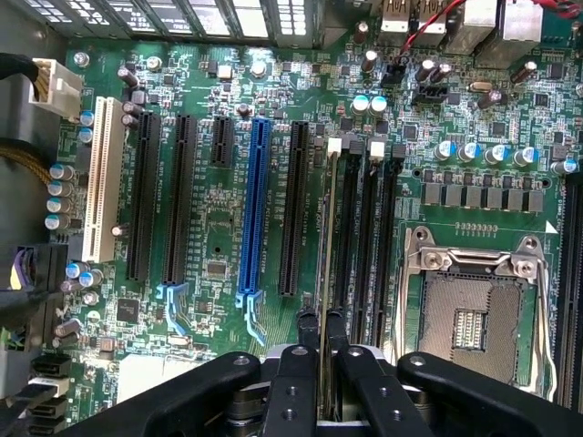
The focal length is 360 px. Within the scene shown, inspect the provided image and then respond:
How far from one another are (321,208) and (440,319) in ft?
0.28

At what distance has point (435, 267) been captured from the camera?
18.1cm

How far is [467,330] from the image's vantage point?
0.602ft

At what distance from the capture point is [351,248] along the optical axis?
0.613 ft

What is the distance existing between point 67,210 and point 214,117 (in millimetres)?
96

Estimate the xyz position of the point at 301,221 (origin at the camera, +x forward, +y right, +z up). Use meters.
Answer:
(0.187, 0.005, 0.000)

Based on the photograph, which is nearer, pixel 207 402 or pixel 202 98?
pixel 207 402

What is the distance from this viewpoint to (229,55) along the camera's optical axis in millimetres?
195

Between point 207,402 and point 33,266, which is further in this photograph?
point 33,266

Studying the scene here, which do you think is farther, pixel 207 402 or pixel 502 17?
pixel 502 17

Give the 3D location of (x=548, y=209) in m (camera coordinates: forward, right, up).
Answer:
(0.184, 0.134, 0.007)

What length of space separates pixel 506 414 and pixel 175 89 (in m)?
0.20

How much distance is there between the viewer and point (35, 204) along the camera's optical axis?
0.19m

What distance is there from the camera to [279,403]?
0.08 m

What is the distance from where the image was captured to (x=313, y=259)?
19.0 centimetres

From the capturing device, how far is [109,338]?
0.19m

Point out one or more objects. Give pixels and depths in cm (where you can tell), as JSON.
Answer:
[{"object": "open CPU socket", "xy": [474, 309], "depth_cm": 18.3}, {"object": "ram", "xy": [323, 228]}]

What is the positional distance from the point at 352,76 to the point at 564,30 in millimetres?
108
